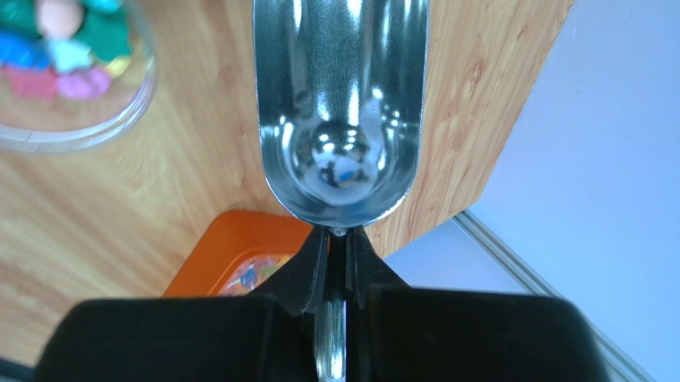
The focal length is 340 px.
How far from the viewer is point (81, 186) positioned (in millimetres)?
238

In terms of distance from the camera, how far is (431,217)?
0.65 meters

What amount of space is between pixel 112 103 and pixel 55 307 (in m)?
0.21

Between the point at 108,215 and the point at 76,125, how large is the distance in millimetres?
83

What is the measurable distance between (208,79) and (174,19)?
4.4cm

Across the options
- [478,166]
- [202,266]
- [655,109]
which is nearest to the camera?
[202,266]

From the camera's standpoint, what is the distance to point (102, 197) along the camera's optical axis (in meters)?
0.25

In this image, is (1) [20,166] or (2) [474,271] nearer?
(1) [20,166]

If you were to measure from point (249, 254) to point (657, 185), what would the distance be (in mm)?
504

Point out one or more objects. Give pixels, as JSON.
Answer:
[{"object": "metal scoop", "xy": [339, 120]}]

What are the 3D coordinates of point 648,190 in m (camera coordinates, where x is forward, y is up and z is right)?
(0.440, -0.001, 0.406)

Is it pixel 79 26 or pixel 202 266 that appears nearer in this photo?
pixel 79 26

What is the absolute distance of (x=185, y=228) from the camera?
32.0 cm

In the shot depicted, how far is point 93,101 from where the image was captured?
0.21 meters

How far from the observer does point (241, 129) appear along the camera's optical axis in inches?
11.04

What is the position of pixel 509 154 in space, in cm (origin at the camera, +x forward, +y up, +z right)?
(61.0, 6.3, 31.2)

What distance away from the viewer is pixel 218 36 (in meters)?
0.22

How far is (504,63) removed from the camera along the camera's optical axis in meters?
0.43
